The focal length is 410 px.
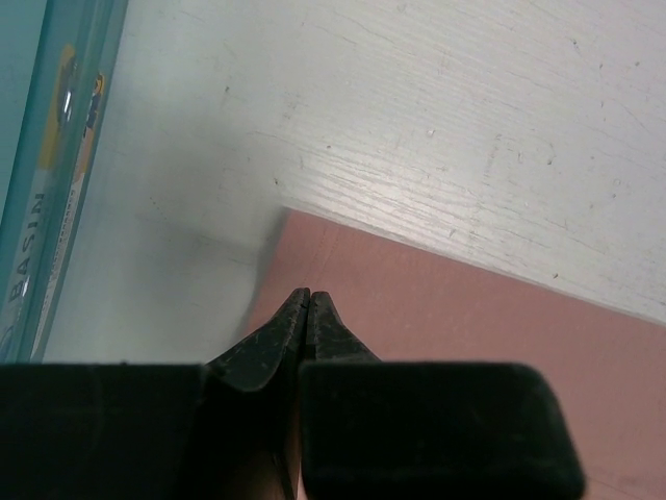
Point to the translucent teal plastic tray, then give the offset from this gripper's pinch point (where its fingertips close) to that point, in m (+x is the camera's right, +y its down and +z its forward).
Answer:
(42, 156), offset (-0.083, -0.047, -0.024)

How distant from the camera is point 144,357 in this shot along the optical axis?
21.1cm

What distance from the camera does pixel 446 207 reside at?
0.214 meters

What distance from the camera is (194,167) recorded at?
19.9cm

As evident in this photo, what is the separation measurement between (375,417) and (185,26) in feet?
0.680

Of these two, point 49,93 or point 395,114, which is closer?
point 49,93

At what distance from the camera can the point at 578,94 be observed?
210mm

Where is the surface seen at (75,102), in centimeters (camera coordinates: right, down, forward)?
(-8.7, -5.3, 14.1)

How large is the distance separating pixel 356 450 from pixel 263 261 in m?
0.182

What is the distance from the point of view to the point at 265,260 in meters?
0.209

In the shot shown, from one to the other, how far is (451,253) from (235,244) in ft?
0.371

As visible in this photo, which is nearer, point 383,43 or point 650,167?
point 383,43

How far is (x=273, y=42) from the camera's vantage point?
0.632 ft

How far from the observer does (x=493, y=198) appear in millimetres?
215

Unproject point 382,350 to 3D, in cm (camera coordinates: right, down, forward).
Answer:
(3.1, 5.3, 22.3)

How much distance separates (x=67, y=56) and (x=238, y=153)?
85mm

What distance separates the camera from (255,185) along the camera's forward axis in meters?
0.203

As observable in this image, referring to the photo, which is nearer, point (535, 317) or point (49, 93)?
point (49, 93)
